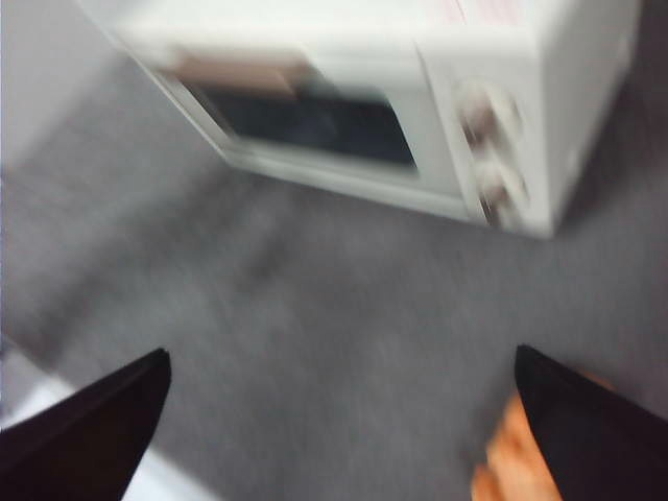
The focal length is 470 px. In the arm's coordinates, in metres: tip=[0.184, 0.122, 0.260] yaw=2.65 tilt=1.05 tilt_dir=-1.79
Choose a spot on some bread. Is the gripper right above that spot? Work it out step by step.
Bread: pixel (508, 461)
Where the gripper would land: (490, 493)
Gap right in the image ≈ 0.014 m
Gap up in the image ≈ 0.016 m
Image right, in the arm's axes = (cos(yaw), sin(yaw)) = (cos(2.65), sin(2.65)) = (-0.882, 0.472)
Image up, in the arm's axes = (-sin(yaw), cos(yaw)) = (-0.472, -0.882)
Move = gap right × image right + gap up × image up = 0.014 × (-0.882, 0.472) + 0.016 × (-0.472, -0.882) = (-0.020, -0.008) m
New position = tip + move = (0.184, 0.122) + (-0.020, -0.008) = (0.164, 0.114) m
Length of the move = √((-0.020)² + (-0.008)²) = 0.022 m
Lined up (within 0.02 m)? 0.022 ≥ 0.02, so no
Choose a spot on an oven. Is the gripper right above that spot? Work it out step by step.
Oven: pixel (356, 94)
Where the gripper would land: (490, 493)
Gap right in the image ≈ -0.026 m
Gap up in the image ≈ 0.220 m
Image right, in the arm's axes = (cos(yaw), sin(yaw)) = (cos(2.65), sin(2.65)) = (-0.882, 0.472)
Image up, in the arm's axes = (-sin(yaw), cos(yaw)) = (-0.472, -0.882)
Move = gap right × image right + gap up × image up = -0.026 × (-0.882, 0.472) + 0.220 × (-0.472, -0.882) = (-0.081, -0.206) m
New position = tip + move = (0.184, 0.122) + (-0.081, -0.206) = (0.103, -0.084) m
Length of the move = √((-0.081)² + (-0.206)²) = 0.221 m
Lined up (within 0.02 m)? 0.221 ≥ 0.02, so no
